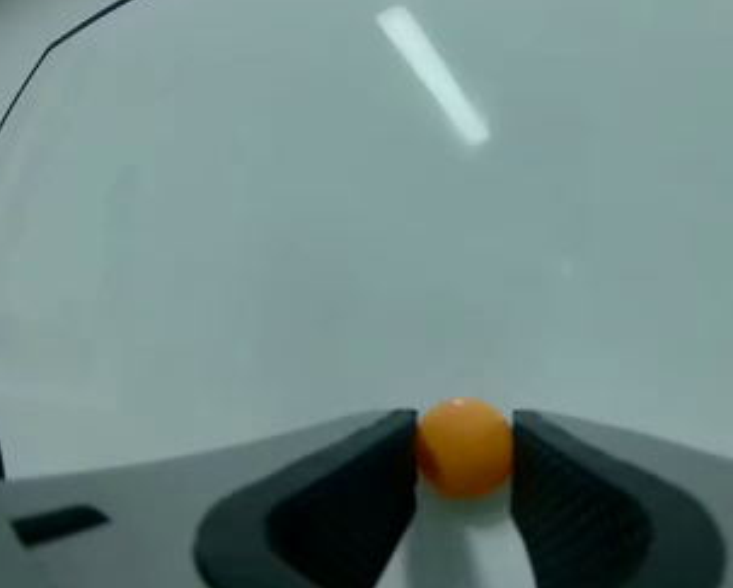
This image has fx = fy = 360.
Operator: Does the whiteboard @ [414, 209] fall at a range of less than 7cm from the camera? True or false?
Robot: false
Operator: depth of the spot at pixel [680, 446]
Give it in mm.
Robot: 89mm
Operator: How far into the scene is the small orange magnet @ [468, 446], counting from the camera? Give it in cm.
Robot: 11cm
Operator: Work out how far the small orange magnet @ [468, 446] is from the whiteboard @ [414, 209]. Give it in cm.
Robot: 9cm
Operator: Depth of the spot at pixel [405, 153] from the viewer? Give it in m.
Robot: 0.15m
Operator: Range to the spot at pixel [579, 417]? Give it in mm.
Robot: 105mm
